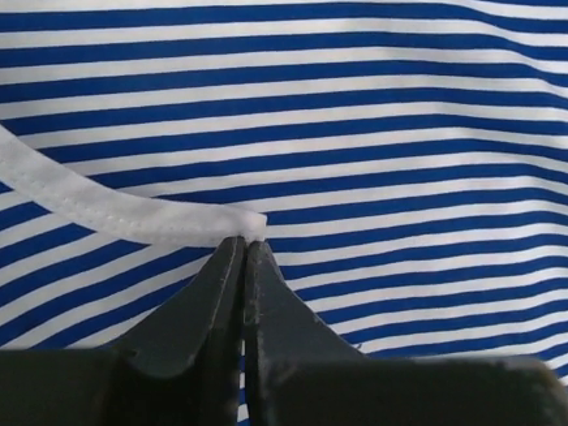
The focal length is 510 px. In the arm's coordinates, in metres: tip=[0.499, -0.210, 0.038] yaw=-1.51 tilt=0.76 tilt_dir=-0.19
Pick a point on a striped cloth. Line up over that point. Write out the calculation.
Striped cloth: pixel (420, 77)
Where the gripper would land: (246, 249)
Gap right in the image ≈ 0.058 m
Gap up in the image ≈ 0.052 m
Image right, in the arm's axes = (cos(yaw), sin(yaw)) = (cos(-1.51), sin(-1.51)) = (0.061, -0.998)
Image up, in the arm's axes = (-sin(yaw), cos(yaw)) = (0.998, 0.061)
Move = gap right · image right + gap up · image up = 0.058 · (0.061, -0.998) + 0.052 · (0.998, 0.061) = (0.055, -0.055) m
Target = tip + move = (0.499, -0.210) + (0.055, -0.055) = (0.554, -0.265) m
Length of the move = √(0.055² + (-0.055)²) = 0.078 m
Lined up to begin with (within 0.02 m)? 0.078 ≥ 0.02, so no
